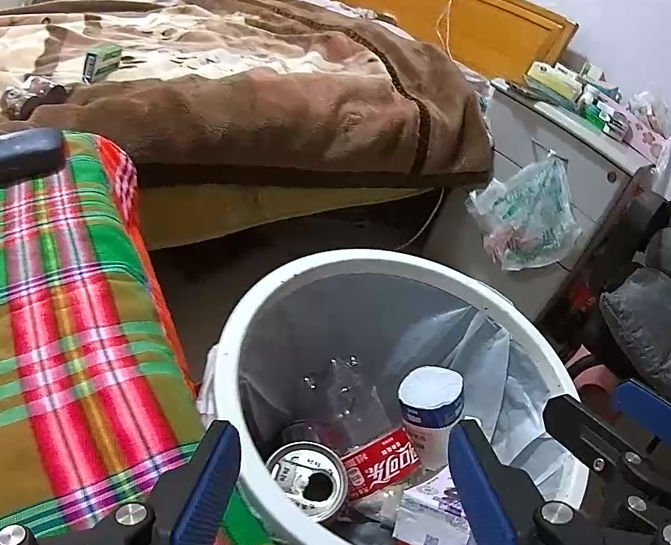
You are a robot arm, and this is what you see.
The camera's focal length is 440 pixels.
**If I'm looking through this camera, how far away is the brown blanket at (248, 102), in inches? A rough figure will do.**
26 in

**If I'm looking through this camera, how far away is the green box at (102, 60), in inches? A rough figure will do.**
26 in

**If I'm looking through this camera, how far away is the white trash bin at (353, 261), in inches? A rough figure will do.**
12 in

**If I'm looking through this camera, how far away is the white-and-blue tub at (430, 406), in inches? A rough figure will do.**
11 in

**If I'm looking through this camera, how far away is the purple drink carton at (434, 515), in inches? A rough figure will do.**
9 in

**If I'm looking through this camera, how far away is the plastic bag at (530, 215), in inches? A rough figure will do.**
35 in

